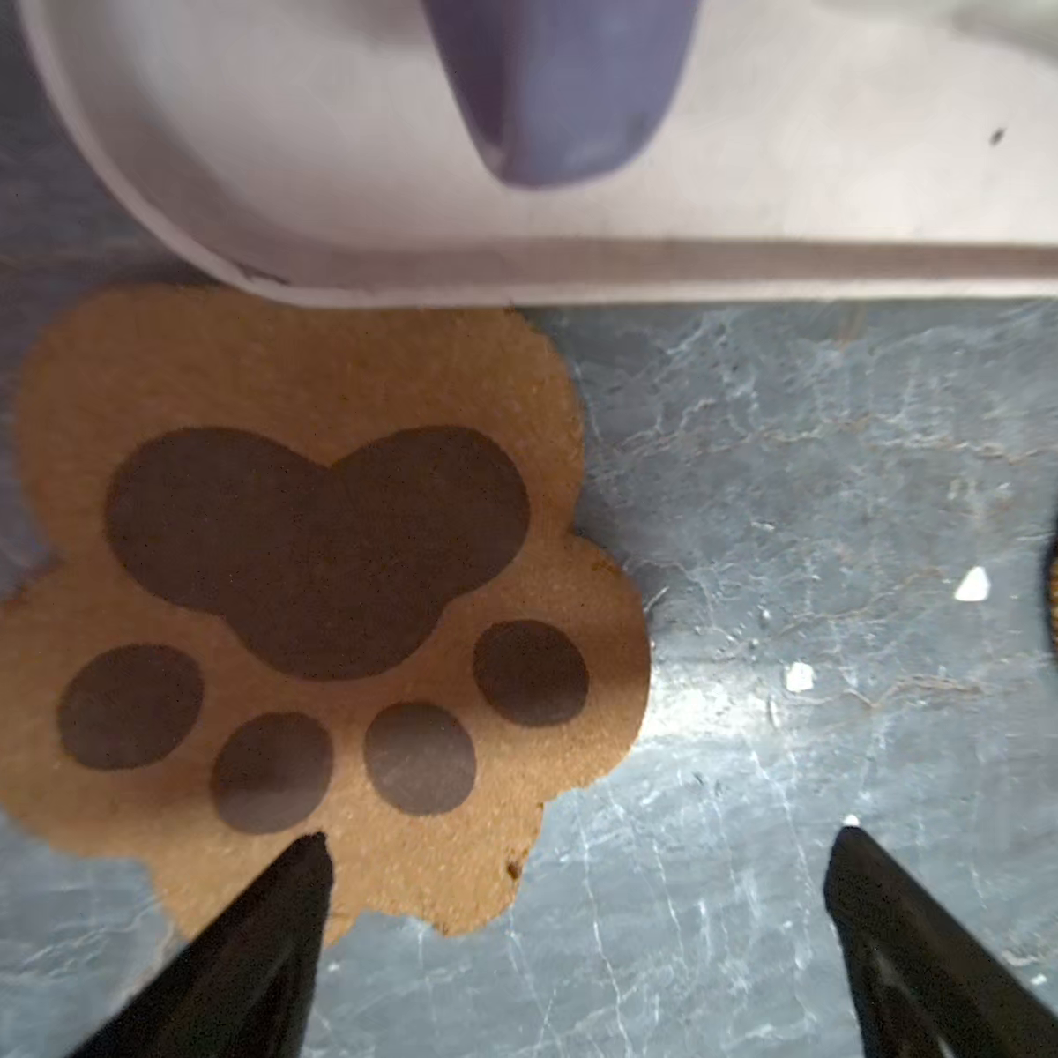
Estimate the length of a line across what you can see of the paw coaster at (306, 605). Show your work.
True span ≈ 11.2 cm
Edge pixels: (13, 596), (647, 646)
Span in the image = sqrt((647 - 13)^2 + (646 - 596)^2) = 636 px
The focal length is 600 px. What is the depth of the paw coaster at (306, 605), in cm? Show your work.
Depth = focal length * true span / span in the image = 600 * 11.2 / 636 = 10.6 cm
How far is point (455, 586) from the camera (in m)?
0.11
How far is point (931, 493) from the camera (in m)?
0.14
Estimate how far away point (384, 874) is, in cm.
12.2
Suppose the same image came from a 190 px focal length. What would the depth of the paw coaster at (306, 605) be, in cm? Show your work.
Depth = focal length * true span / span in the image = 190 * 11.2 / 636 = 3.3 cm
